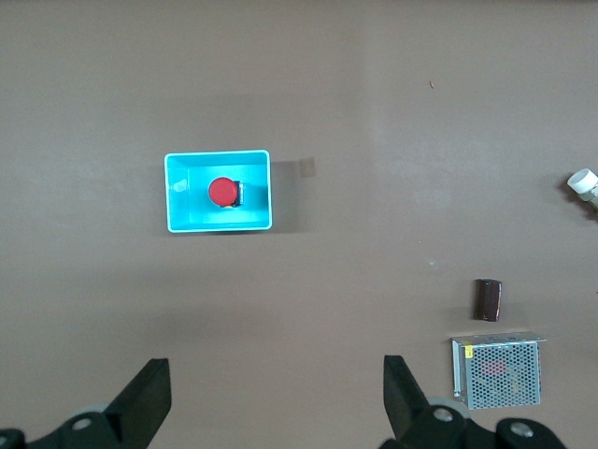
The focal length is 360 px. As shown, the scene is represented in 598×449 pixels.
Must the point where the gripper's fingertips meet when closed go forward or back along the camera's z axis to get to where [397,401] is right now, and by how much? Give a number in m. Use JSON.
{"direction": "back", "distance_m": 0.037}

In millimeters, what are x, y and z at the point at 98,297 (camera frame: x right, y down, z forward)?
(-323, 110, 572)

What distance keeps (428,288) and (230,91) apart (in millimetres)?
435

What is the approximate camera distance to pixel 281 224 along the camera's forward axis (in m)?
0.566

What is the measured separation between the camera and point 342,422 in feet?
1.896

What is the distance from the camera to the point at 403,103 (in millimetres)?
556

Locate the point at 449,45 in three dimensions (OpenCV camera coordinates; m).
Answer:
(0.227, -0.281, 0.552)

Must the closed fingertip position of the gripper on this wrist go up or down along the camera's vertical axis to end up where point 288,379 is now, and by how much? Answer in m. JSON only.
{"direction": "down", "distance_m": 0.178}

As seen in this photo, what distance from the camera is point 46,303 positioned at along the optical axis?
0.572 m

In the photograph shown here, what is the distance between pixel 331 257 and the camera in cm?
56.7

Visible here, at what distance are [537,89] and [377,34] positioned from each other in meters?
0.261

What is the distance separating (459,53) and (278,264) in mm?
427

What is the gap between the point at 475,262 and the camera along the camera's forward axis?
0.566 metres

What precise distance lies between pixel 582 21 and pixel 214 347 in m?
0.758

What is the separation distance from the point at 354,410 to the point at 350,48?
22.36 inches

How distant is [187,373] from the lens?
1.889ft

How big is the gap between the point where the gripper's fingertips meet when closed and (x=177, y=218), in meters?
0.400

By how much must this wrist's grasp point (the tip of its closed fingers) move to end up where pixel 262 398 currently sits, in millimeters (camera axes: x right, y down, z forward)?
(-53, 209, 413)

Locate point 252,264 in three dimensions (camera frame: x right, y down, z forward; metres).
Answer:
(-0.077, 0.056, 0.568)

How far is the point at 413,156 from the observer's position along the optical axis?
0.560 m

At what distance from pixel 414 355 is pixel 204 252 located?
14.60 inches

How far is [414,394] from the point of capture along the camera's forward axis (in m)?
0.117
